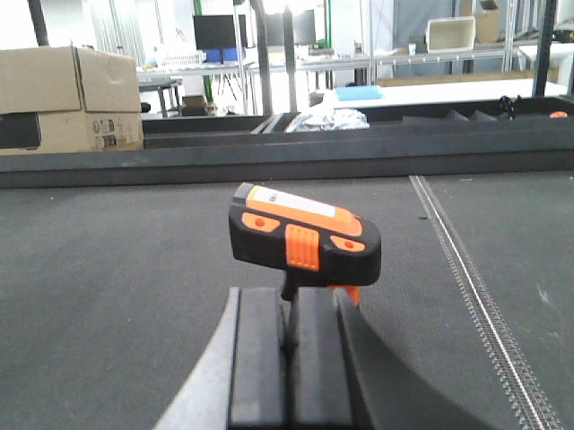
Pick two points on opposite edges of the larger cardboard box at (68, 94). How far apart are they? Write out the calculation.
Physical size: about 21.9 cm
Opposite edges: (66, 46), (71, 151)
Size in pixels = sqrt((71 - 66)^2 + (151 - 46)^2) = 105 px
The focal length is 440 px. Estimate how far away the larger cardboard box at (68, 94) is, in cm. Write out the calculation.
Distance from the camera = focal length * physical size / size in pixels = 440 * 21.9 / 105 = 91.8 cm
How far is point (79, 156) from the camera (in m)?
0.949
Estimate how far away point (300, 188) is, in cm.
85.3
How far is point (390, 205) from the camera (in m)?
0.740
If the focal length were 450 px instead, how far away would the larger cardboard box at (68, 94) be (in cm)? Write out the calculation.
Distance from the camera = focal length * physical size / size in pixels = 450 * 21.9 / 105 = 93.9 cm
